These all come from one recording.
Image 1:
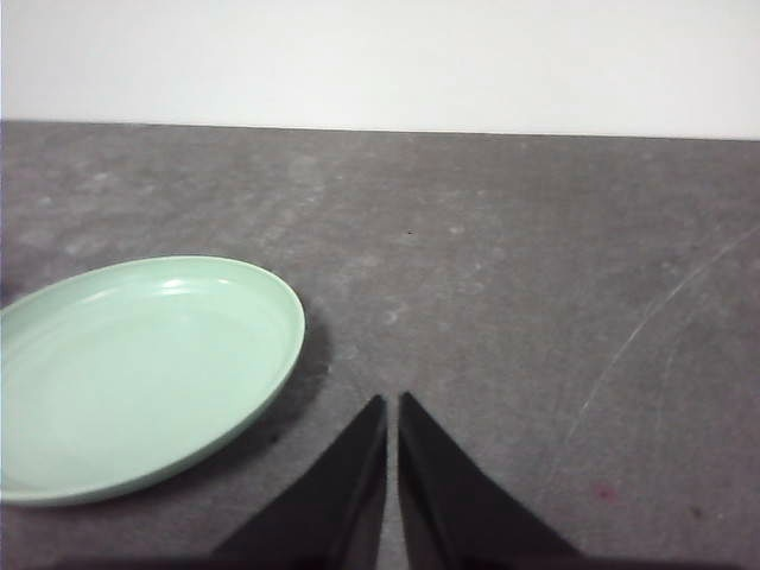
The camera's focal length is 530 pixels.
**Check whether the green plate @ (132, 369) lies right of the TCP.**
No

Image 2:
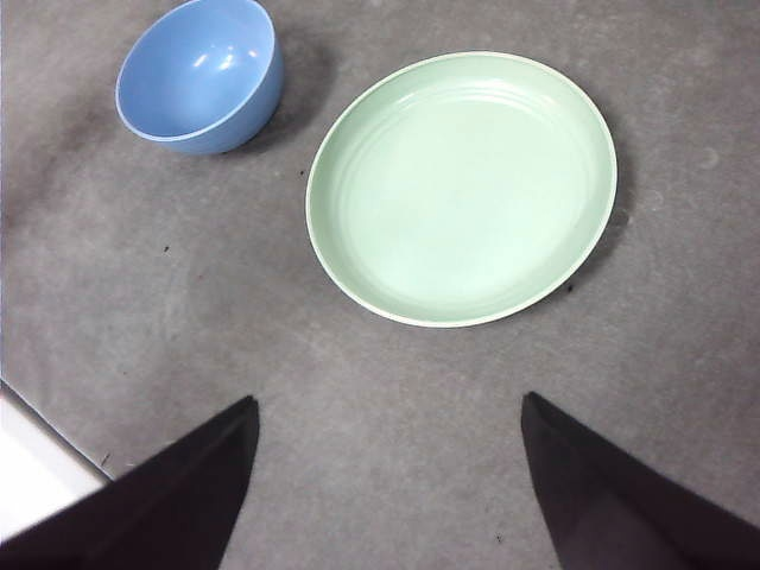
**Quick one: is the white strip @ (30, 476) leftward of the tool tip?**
Yes

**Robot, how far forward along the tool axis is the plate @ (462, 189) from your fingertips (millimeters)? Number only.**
259

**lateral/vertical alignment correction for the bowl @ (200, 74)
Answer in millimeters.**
162 left, 72 up

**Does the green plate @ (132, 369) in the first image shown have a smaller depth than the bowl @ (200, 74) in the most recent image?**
Yes

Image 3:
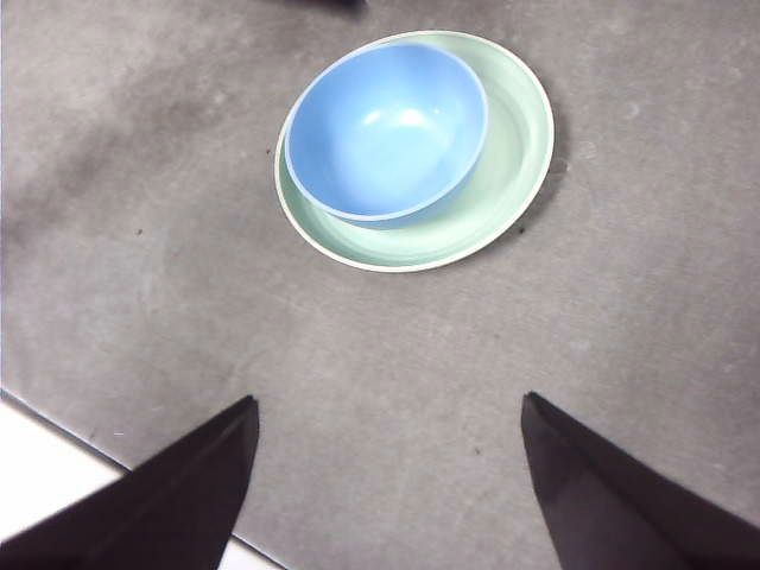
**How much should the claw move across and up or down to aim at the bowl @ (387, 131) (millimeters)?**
2 left, 32 up

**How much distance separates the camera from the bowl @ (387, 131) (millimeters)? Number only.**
417

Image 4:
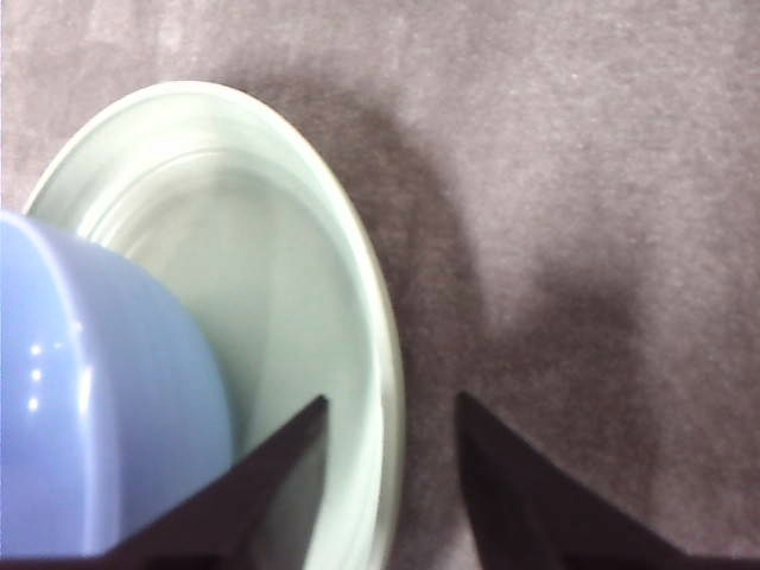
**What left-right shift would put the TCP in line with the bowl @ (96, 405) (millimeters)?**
56 left

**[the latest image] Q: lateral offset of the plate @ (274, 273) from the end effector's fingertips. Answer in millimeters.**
35 left

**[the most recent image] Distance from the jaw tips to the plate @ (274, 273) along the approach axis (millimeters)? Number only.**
45

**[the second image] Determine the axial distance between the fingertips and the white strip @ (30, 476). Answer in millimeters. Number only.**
201

